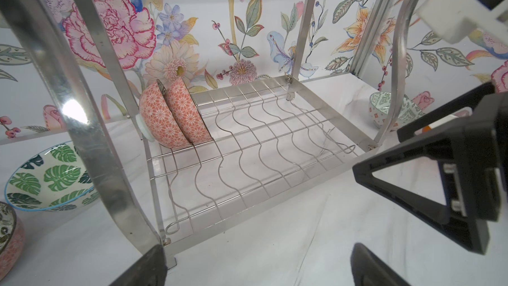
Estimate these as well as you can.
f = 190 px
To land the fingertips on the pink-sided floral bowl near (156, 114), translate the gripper 152 mm to the left, 4 mm up and 207 mm forward.
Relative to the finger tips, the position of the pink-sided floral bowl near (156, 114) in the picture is higher.
